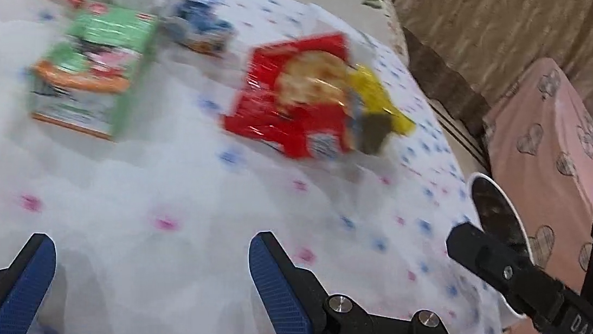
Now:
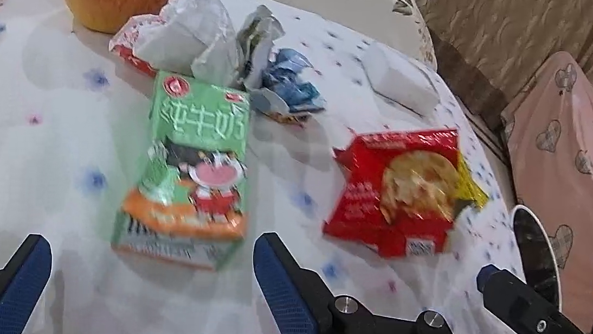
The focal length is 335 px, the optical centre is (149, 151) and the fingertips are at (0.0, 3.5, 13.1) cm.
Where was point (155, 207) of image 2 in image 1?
[60, 72]
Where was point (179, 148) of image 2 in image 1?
[87, 43]
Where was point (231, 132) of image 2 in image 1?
[134, 36]
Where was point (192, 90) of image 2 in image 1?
[109, 11]
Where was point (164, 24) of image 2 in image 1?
out of view
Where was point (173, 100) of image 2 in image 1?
[91, 17]
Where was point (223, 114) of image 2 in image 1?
[130, 26]
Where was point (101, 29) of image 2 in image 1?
out of view
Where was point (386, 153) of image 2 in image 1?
[281, 59]
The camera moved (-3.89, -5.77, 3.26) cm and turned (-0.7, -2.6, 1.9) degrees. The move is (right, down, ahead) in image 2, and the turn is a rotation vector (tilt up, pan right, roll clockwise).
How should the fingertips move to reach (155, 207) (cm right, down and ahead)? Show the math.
Same point in image 1: (60, 72)
Lens distortion: small
Corrected for the turn = (60, 72) rotated by (0.7, 2.6, -1.9) degrees = (73, 71)
Disparity in y = 71 − 207 = -136 px
Pixels from centre = 71 − 151 = -80 px
Depth = (focal length × move down − pixels from centre × move ahead) / disparity = (335 × (-5.77) − (-80) × 3.26) / (-136) = (-1932.95 − (-260.8)) / (-136) = -1672.15 / (-136) = 12.3 cm
Right of the camera = (x − centre x) × depth / focal length = (155 − 149) × 12.3 / 335 = 0.2 cm
Down from the camera = (y − centre y) × depth / focal length = (207 − 151) × 12.3 / 335 = 2.1 cm
Offset = (right, down, depth) − fingertips = (0.2, 2.1, 12.3) − (0.0, 3.5, 13.1) = (0.2, -1.4, -0.8) cm
Between the fingers? maybe
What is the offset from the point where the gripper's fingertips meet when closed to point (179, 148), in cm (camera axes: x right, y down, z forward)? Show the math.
Same point in image 1: (87, 43)
Lens distortion: small
Corrected for the turn = (87, 43) rotated by (0.7, 2.6, -1.9) degrees = (99, 41)
Disparity in y = 41 − 148 = -107 px
Pixels from centre = 41 − 151 = -110 px
Depth = (focal length × move down − pixels from centre × move ahead) / disparity = (335 × (-5.77) − (-110) × 3.26) / (-107) = (-1932.95 − (-358.6)) / (-107) = -1574.35 / (-107) = 14.7 cm
Right of the camera = (x − centre x) × depth / focal length = (179 − 149) × 14.7 / 335 = 1.3 cm
Down from the camera = (y − centre y) × depth / focal length = (148 − 151) × 14.7 / 335 = -0.1 cm
Offset = (right, down, depth) − fingertips = (1.3, -0.1, 14.7) − (0.0, 3.5, 13.1) = (1.3, -3.6, 1.6) cm
Between the fingers? no
